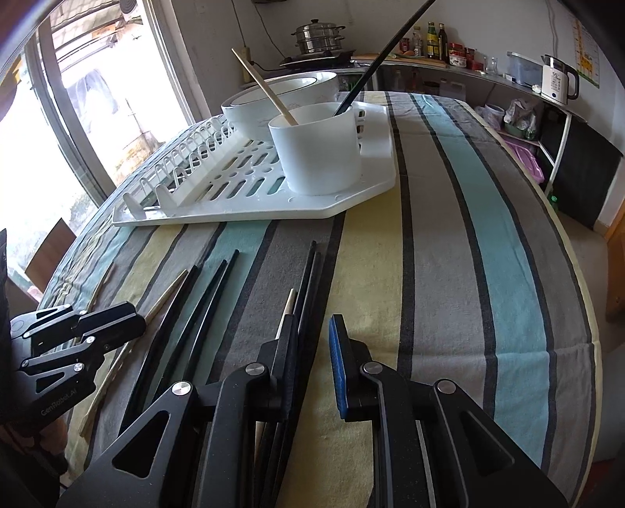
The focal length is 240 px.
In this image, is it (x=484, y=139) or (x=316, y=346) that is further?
(x=484, y=139)

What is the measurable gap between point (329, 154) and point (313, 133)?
0.020m

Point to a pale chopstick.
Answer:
(288,309)

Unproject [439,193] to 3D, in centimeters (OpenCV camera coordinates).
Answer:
(11.2, -6.0, 18.2)

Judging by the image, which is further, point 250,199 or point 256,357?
point 250,199

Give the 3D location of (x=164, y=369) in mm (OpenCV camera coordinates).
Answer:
(-97, 71, 127)

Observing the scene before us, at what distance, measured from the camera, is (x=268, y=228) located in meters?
0.189

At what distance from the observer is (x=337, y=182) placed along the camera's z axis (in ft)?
0.577

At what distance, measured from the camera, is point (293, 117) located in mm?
183

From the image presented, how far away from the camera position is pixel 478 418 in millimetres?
45

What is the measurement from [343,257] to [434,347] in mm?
82

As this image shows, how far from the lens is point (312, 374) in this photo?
0.381ft

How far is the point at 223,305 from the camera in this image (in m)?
0.152

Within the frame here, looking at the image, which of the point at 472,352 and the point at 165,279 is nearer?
the point at 472,352

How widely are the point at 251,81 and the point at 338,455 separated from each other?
152.6 cm

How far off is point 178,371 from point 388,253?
0.159 m

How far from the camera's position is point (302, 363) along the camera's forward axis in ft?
0.396

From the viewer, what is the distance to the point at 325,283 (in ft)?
0.490
